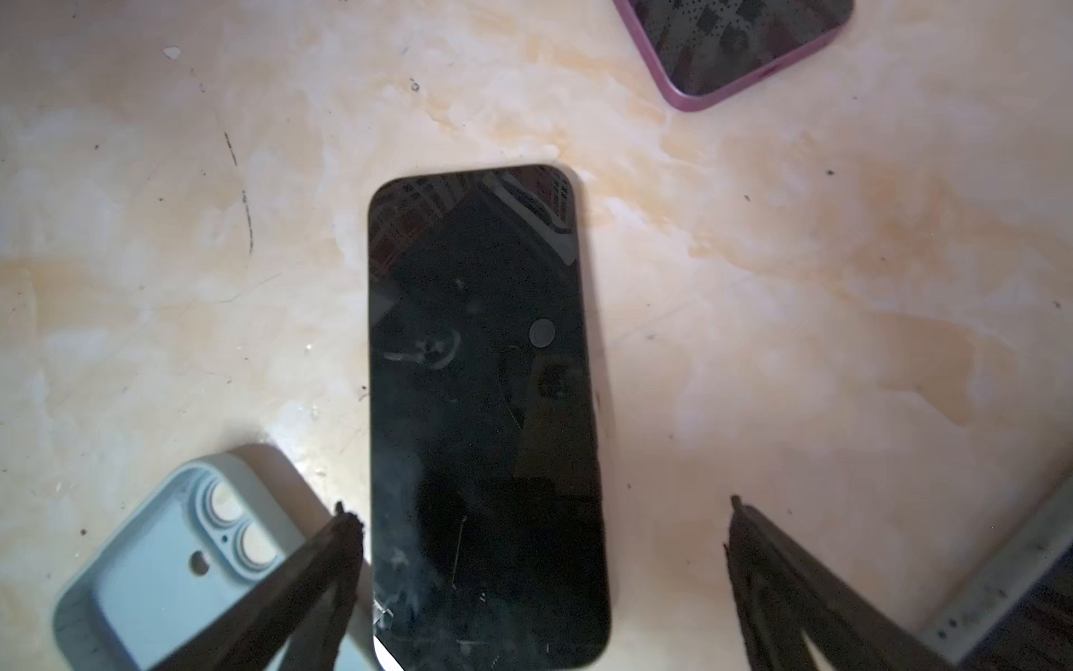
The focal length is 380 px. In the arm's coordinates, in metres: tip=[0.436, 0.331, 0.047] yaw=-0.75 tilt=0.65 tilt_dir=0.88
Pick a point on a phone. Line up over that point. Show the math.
Phone: at (486, 529)
Going straight down, the gripper lands at: (542, 517)
Gap right in the picture ≈ -0.017 m
Gap up in the picture ≈ -0.004 m
Picture right, in the arm's axes = (cos(yaw), sin(yaw)) = (cos(-0.75), sin(-0.75)) = (0.732, -0.682)
Picture up, in the arm's axes = (-sin(yaw), cos(yaw)) = (0.682, 0.732)
Move = gap right × picture right + gap up × picture up = -0.017 × (0.732, -0.682) + (-0.004) × (0.682, 0.732) = (-0.015, 0.009) m
New position = tip + move = (0.436, 0.331) + (-0.015, 0.009) = (0.421, 0.340) m
Length of the move = √((-0.015)² + 0.009²) = 0.017 m
Lined up already (within 0.02 m)? 0.017 < 0.02, so yes
